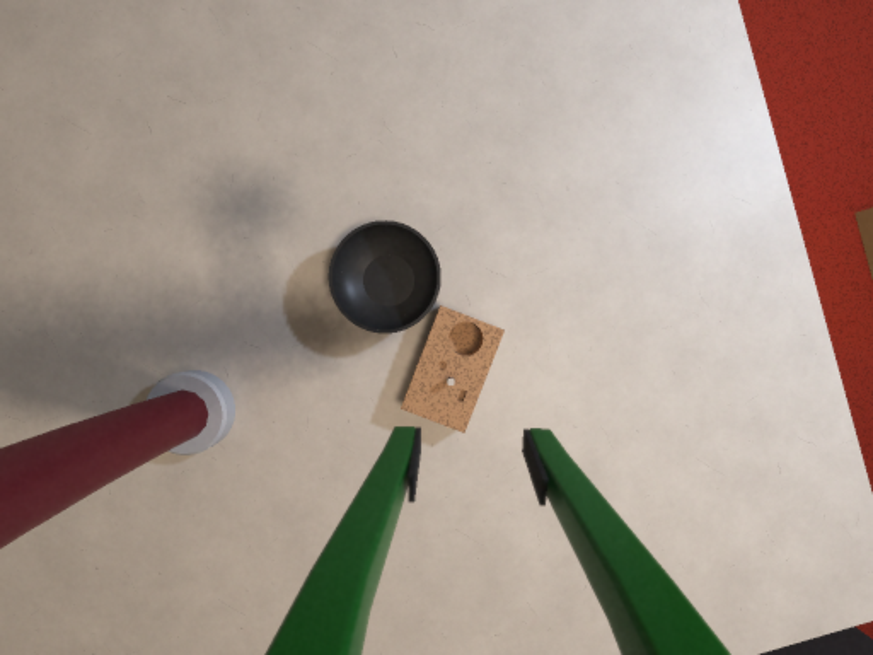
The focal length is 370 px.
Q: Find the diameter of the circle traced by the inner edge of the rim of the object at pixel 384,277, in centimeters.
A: 10.7 cm
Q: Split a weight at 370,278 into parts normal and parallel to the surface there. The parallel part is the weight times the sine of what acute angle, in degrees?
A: 2 deg
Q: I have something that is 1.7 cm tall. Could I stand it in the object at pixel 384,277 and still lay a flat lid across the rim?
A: yes
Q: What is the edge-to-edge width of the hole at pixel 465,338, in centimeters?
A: 3.6 cm
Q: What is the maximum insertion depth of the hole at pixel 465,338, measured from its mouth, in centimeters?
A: 1.9 cm
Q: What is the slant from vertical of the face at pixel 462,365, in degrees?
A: 89 deg
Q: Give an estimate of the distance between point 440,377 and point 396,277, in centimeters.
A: 12.0 cm
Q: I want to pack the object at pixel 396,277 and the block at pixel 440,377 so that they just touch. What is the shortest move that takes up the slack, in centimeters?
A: 0.7 cm
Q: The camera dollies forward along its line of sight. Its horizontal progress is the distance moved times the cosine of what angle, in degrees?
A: 89 deg
